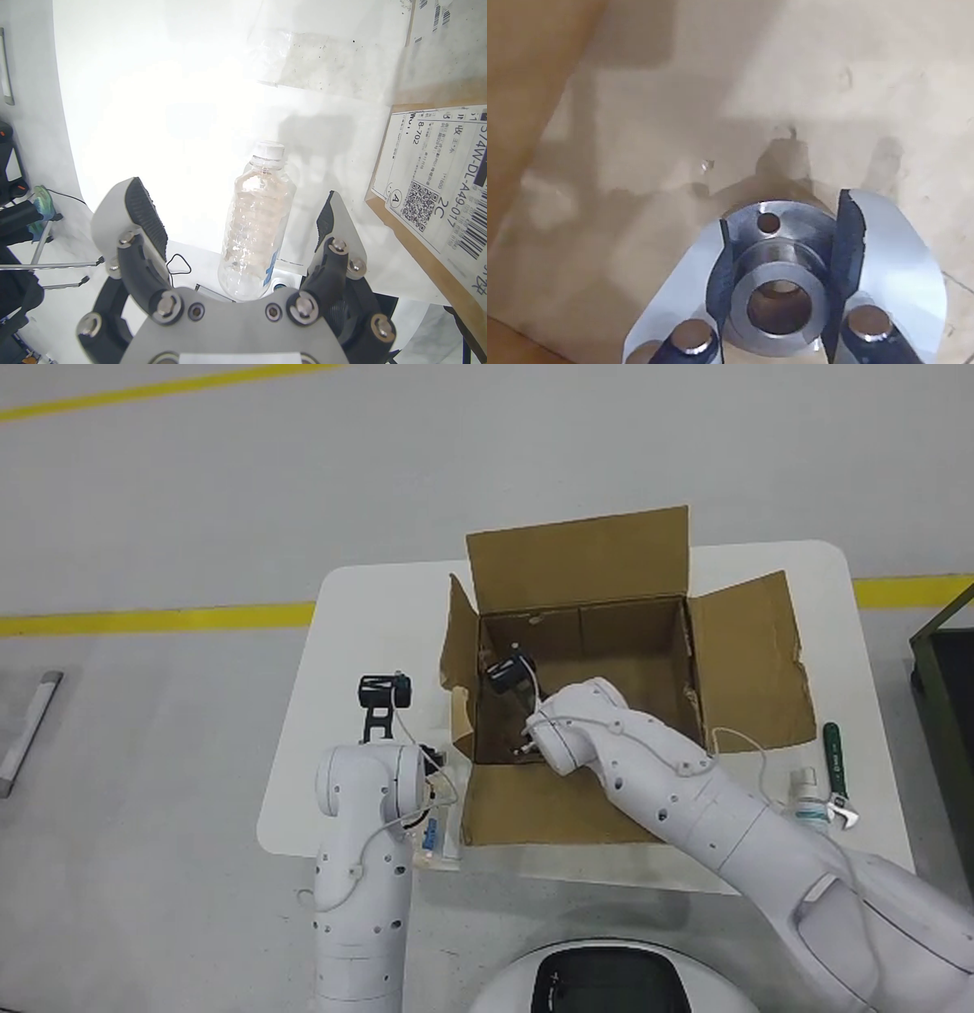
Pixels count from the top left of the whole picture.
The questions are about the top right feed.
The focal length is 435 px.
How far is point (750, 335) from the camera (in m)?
0.13
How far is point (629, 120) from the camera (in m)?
0.14
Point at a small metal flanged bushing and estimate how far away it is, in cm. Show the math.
Location: (777, 302)
Edges: (779, 201), (779, 356)
Size in the image = 356 - 201 = 155 px
Real size ~ 4.8 cm
Depth = focal length * real size / size in the image = 435 * 4.8 / 155 = 13.5 cm
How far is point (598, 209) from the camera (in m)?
0.15
